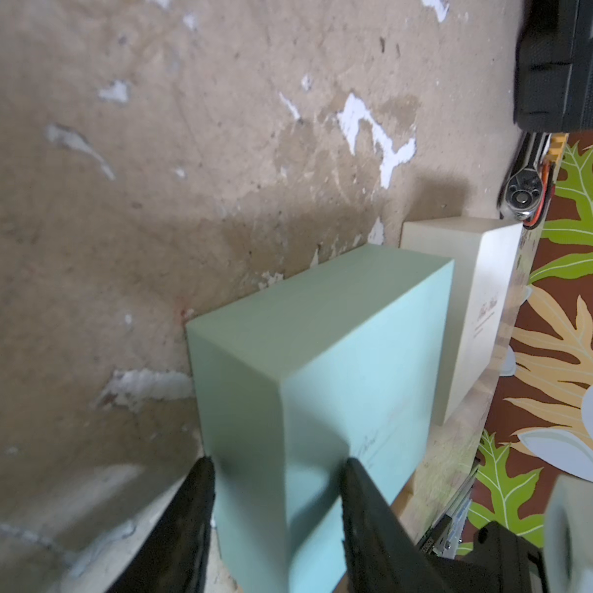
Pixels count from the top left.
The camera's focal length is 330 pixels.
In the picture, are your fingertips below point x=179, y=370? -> Yes.
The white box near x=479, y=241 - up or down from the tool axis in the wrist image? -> In the picture, up.
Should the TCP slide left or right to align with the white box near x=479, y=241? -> Looks like right.
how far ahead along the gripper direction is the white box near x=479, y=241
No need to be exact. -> 7 cm from the fingertips.
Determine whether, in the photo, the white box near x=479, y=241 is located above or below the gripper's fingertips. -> The white box near x=479, y=241 appears above the gripper's fingertips in the photo.
